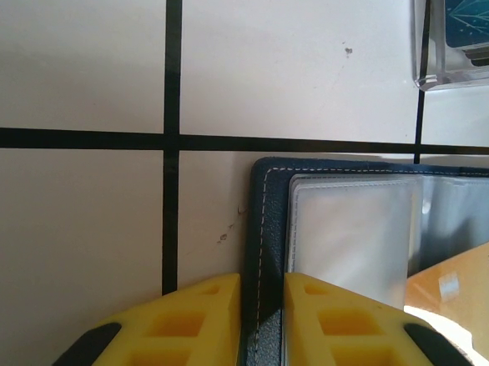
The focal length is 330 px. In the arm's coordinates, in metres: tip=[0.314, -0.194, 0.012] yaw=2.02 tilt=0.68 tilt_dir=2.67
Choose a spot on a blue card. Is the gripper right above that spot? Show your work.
Blue card: at (484, 8)
Spot straight below the gripper: (262, 287)
Gap right in the picture ≈ 0.079 m
Gap up in the picture ≈ 0.087 m
Picture right, in the arm's axes = (cos(yaw), sin(yaw)) = (cos(2.02), sin(2.02)) = (-0.434, 0.901)
Picture up, in the arm's axes = (-sin(yaw), cos(yaw)) = (-0.901, -0.434)
Move = gap right × picture right + gap up × picture up = 0.079 × (-0.434, 0.901) + 0.087 × (-0.901, -0.434) = (-0.113, 0.033) m
Goal = tip + move = (0.314, -0.194) + (-0.113, 0.033) = (0.201, -0.161) m
Distance to move = √((-0.113)² + 0.033²) = 0.118 m
Lined up (within 0.02 m)? 0.118 ≥ 0.02, so no
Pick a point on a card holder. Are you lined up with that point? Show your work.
Card holder: at (471, 73)
Spot straight below the gripper: (262, 287)
Gap right in the picture ≈ 0.087 m
Gap up in the picture ≈ 0.067 m
Picture right, in the arm's axes = (cos(yaw), sin(yaw)) = (cos(2.02), sin(2.02)) = (-0.434, 0.901)
Picture up, in the arm's axes = (-sin(yaw), cos(yaw)) = (-0.901, -0.434)
Move = gap right × picture right + gap up × picture up = 0.087 × (-0.434, 0.901) + 0.067 × (-0.901, -0.434) = (-0.098, 0.049) m
Goal = tip + move = (0.314, -0.194) + (-0.098, 0.049) = (0.216, -0.145) m
Distance to move = √((-0.098)² + 0.049²) = 0.110 m
Lined up (within 0.02 m)? 0.110 ≥ 0.02, so no
